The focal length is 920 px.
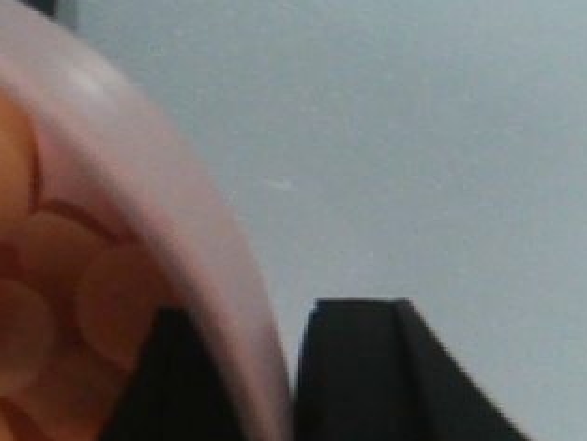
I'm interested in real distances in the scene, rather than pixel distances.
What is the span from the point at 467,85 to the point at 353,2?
0.139 feet

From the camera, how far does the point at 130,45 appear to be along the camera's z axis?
0.923 feet

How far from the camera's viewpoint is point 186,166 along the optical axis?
4.35 inches

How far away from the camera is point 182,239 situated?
0.094m

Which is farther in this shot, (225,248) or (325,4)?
(325,4)

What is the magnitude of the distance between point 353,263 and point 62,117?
0.186 metres

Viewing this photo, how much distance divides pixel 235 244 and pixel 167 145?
15mm

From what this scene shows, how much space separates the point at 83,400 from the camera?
150mm

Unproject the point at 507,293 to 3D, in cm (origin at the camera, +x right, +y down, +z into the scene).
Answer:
(5.9, 2.0, 25.9)

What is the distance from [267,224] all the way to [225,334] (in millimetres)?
175

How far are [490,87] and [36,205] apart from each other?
0.161 m

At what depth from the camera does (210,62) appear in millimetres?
278

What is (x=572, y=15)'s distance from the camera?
26.5cm

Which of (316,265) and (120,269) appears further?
(316,265)

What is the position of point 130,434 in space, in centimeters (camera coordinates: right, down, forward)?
(-1.6, 2.1, 9.3)

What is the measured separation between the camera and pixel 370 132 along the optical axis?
0.886 feet

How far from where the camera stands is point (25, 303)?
0.150 metres

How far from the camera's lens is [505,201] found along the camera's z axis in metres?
0.262

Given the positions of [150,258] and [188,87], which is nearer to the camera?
[150,258]

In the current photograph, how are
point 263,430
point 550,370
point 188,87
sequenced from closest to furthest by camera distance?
point 263,430, point 550,370, point 188,87

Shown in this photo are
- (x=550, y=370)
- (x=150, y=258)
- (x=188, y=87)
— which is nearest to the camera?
(x=150, y=258)

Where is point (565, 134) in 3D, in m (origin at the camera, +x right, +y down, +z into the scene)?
(0.076, -0.024, 0.261)

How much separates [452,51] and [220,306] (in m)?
0.189
